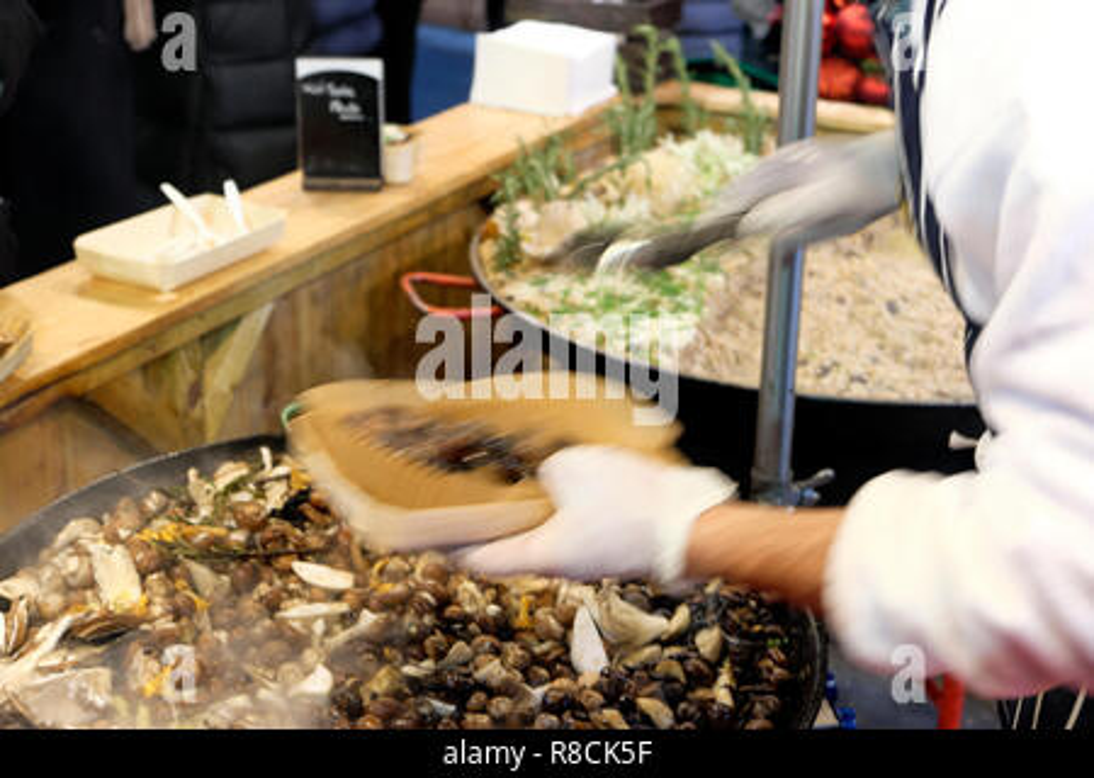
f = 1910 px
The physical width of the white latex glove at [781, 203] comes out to 0.3 ft.
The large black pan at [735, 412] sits 7.1 ft from the camera.
